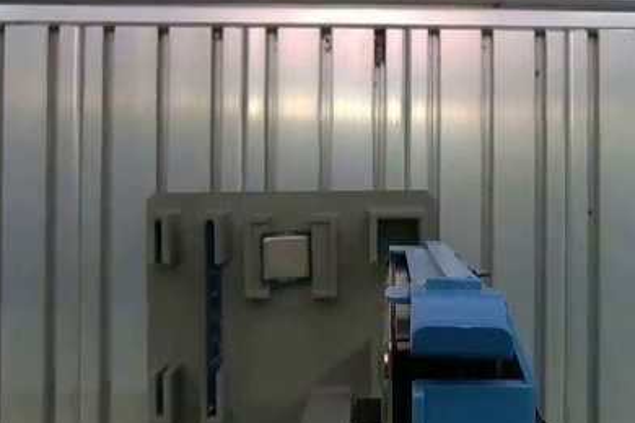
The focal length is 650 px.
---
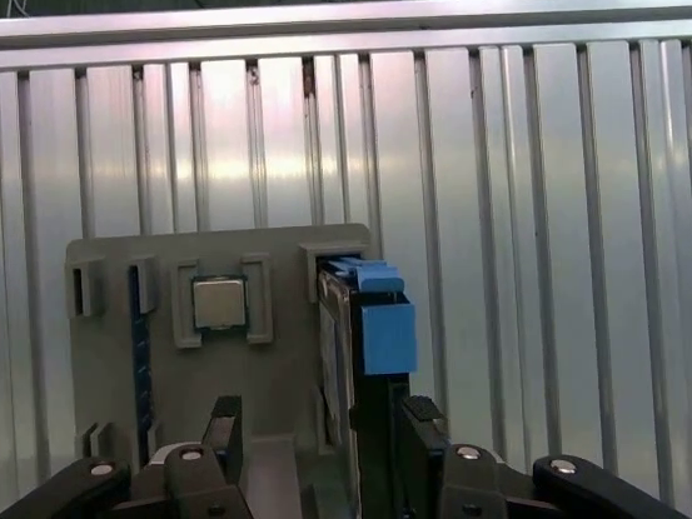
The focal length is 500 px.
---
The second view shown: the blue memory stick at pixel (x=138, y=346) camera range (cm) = 31.7
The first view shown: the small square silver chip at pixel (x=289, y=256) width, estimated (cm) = 3.3
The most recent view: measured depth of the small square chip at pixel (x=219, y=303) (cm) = 32.5
